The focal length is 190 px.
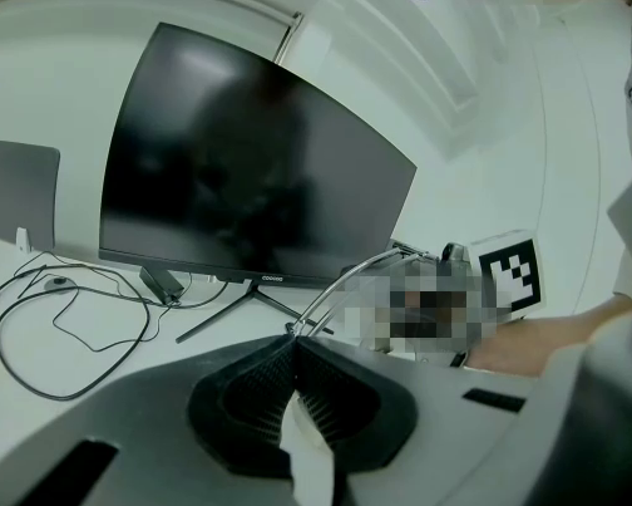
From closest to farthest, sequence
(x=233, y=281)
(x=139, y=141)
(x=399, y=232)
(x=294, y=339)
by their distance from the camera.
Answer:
(x=294, y=339)
(x=139, y=141)
(x=233, y=281)
(x=399, y=232)

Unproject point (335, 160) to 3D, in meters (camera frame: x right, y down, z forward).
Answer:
(0.038, -0.169, 0.325)

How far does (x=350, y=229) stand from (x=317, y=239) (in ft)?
0.275

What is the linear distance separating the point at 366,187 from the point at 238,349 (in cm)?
39.0

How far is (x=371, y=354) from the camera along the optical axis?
0.086 metres

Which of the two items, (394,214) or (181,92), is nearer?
(181,92)

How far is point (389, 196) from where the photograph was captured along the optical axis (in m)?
0.440

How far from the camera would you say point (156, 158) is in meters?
0.182

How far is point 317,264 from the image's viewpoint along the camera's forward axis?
405 millimetres

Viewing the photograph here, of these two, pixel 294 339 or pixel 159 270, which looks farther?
pixel 159 270

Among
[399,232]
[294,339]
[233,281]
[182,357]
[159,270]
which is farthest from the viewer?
[399,232]

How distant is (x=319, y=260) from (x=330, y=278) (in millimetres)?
66

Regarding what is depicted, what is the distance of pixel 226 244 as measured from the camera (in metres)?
0.284

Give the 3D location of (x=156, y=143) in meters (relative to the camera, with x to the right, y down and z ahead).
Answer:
(-0.206, -0.143, 0.174)

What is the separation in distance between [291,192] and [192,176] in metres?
0.157

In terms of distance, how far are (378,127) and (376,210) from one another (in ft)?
1.354

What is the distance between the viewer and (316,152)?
30.0cm

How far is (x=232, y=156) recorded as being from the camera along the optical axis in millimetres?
235

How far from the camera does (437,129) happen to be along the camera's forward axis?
2.590ft

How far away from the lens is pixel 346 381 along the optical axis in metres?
0.070

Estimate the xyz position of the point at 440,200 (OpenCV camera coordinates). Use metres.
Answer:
(0.708, -0.289, 0.959)

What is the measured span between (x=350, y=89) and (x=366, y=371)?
744 millimetres
